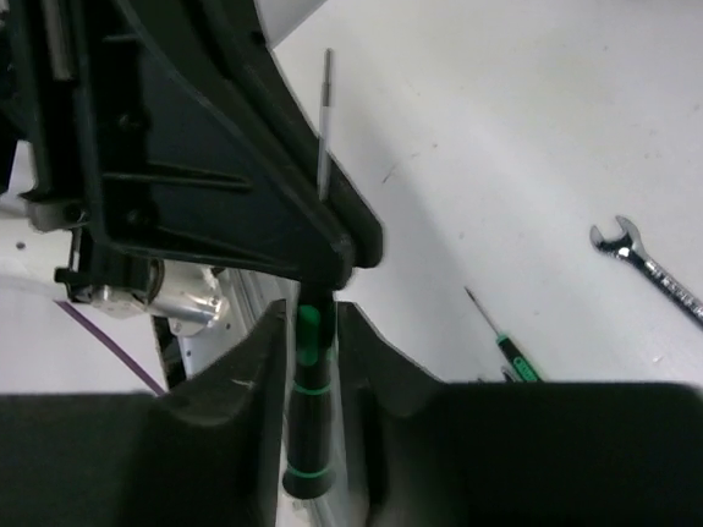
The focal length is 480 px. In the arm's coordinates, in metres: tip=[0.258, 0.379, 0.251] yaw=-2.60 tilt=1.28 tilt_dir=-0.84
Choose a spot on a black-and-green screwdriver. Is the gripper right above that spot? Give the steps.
Black-and-green screwdriver: at (525, 371)
Spot straight below the gripper: (503, 379)
Gap right in the image: about 0.017 m
Gap up in the image: about 0.004 m
Image right, in the arm's axes = (cos(yaw), sin(yaw)) = (cos(-2.60), sin(-2.60)) = (-0.857, -0.516)
Image up, in the arm's axes = (-sin(yaw), cos(yaw)) = (0.516, -0.857)
Move = gap right * image right + gap up * image up = 0.017 * (-0.857, -0.516) + 0.004 * (0.516, -0.857) = (-0.013, -0.012) m
Target = tip + move = (0.258, 0.379) + (-0.013, -0.012) = (0.245, 0.367) m
Length of the move = sqrt((-0.013)^2 + (-0.012)^2) = 0.018 m
Lined up (within 0.02 m)? 0.018 < 0.02, so yes
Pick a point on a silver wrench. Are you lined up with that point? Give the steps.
Silver wrench: at (625, 248)
Spot straight below the gripper: (503, 379)
Gap right in the image: about 0.096 m
Gap up in the image: about 0.081 m
Image right, in the arm's axes = (cos(yaw), sin(yaw)) = (cos(-2.60), sin(-2.60)) = (-0.857, -0.516)
Image up, in the arm's axes = (-sin(yaw), cos(yaw)) = (0.516, -0.857)
Move = gap right * image right + gap up * image up = 0.096 * (-0.857, -0.516) + 0.081 * (0.516, -0.857) = (-0.040, -0.119) m
Target = tip + move = (0.258, 0.379) + (-0.040, -0.119) = (0.218, 0.260) m
Length of the move = sqrt((-0.040)^2 + (-0.119)^2) = 0.126 m
Lined up (within 0.02 m)? 0.126 >= 0.02, so no
